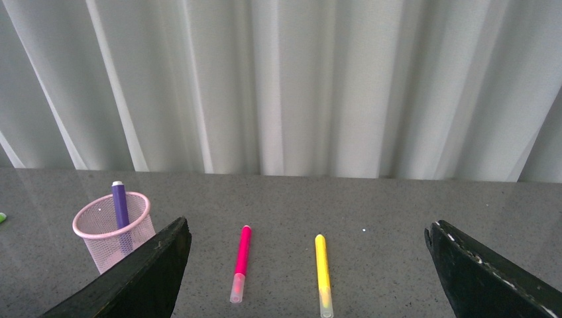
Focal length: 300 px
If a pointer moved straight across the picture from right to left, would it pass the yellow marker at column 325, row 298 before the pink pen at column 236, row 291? yes
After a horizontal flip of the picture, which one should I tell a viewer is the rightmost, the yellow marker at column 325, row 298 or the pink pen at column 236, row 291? the pink pen
